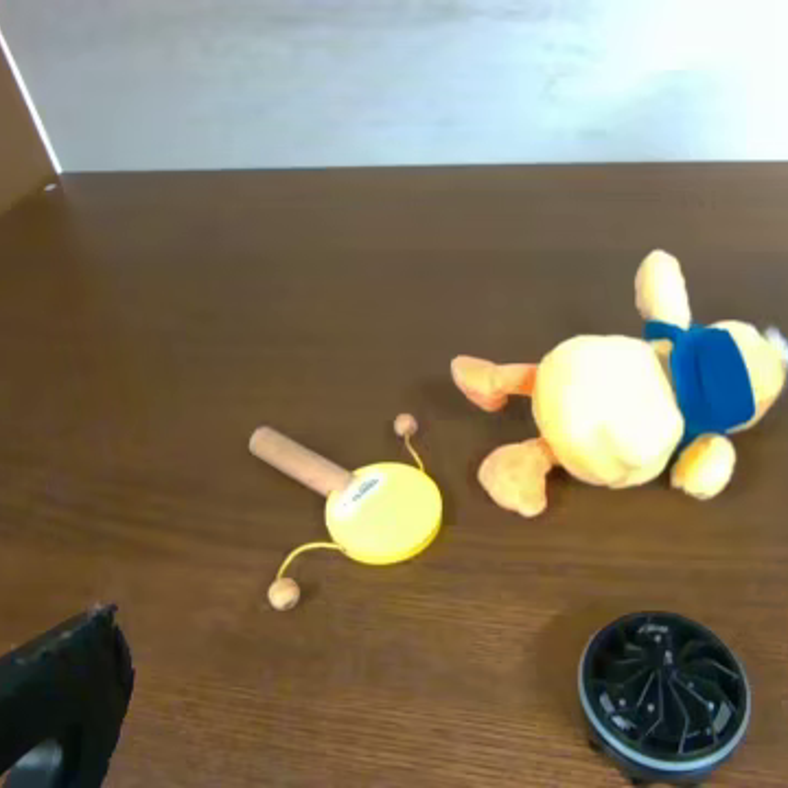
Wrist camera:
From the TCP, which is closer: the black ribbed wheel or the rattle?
the black ribbed wheel
